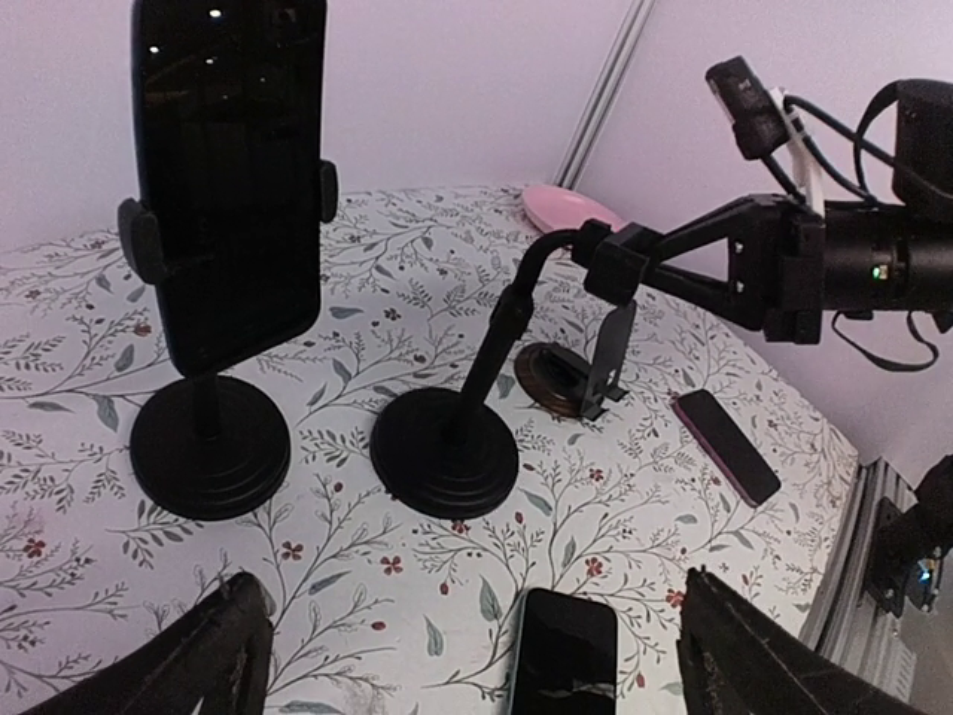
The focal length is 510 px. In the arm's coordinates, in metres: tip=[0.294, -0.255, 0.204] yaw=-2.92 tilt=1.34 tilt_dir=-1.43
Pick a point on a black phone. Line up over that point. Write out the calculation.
Black phone: pixel (227, 70)
Spot straight below the gripper: below the picture
Error right in the picture ~ -0.103 m
Error up in the picture ~ 0.120 m
Picture right, in the arm's axes = (cos(yaw), sin(yaw)) = (cos(-2.92), sin(-2.92)) = (-0.976, -0.220)
Picture up, in the arm's axes = (-sin(yaw), cos(yaw)) = (0.220, -0.976)
Move = error right * picture right + error up * picture up = -0.103 * (-0.976, -0.220) + 0.120 * (0.220, -0.976) = (0.127, -0.094) m
New position = tip + move = (0.294, -0.255) + (0.127, -0.094) = (0.421, -0.349) m
Length of the move = sqrt(0.127**2 + (-0.094)**2) = 0.158 m
Lined up already (within 0.02 m)? 0.158 >= 0.02, so no
